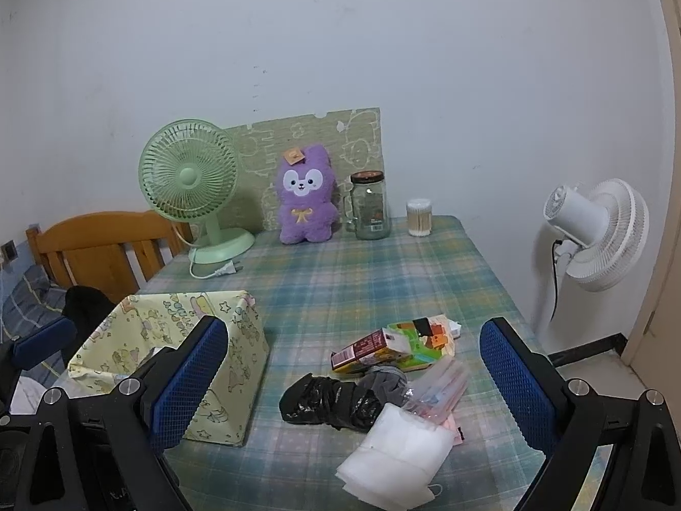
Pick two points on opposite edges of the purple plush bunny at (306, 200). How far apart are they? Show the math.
True span ~ 18.5 cm
Endpoints: (302, 160), (310, 241)
Span in the image = sqrt((310 - 302)**2 + (241 - 160)**2) = 81 px
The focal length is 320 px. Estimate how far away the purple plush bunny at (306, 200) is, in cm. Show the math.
Distance = focal length * true span / span in the image = 320 * 18.5 / 81 = 73.1 cm
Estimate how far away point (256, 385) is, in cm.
31.4
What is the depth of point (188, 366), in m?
0.08
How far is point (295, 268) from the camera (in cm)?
60.2
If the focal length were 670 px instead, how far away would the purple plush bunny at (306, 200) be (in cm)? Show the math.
Distance = focal length * true span / span in the image = 670 * 18.5 / 81 = 153.0 cm
